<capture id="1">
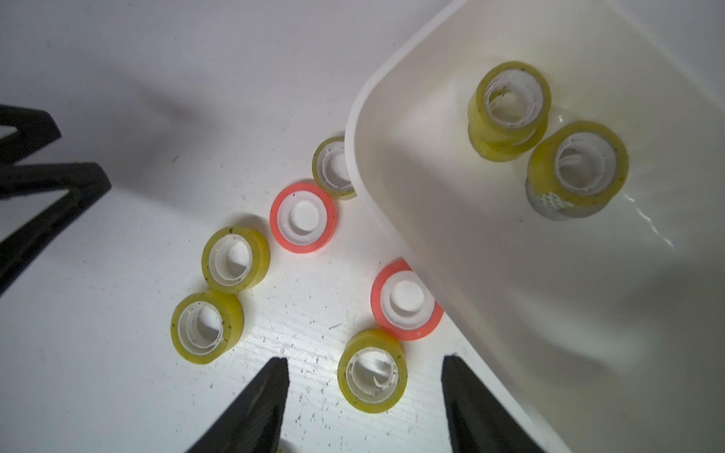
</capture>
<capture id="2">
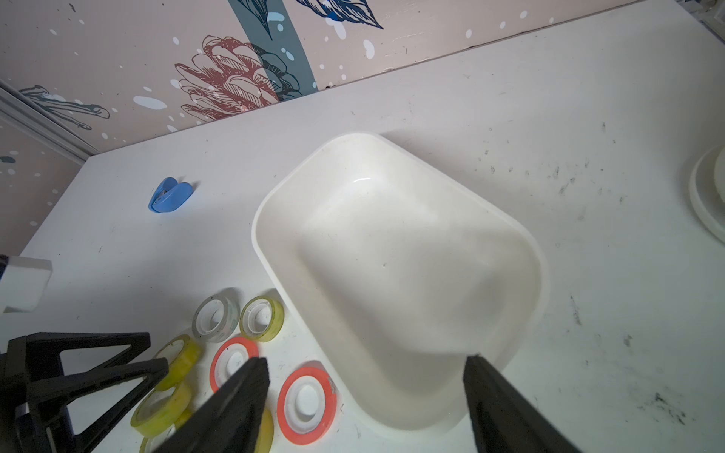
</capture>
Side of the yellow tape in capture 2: left.
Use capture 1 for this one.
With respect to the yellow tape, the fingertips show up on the right side of the frame.
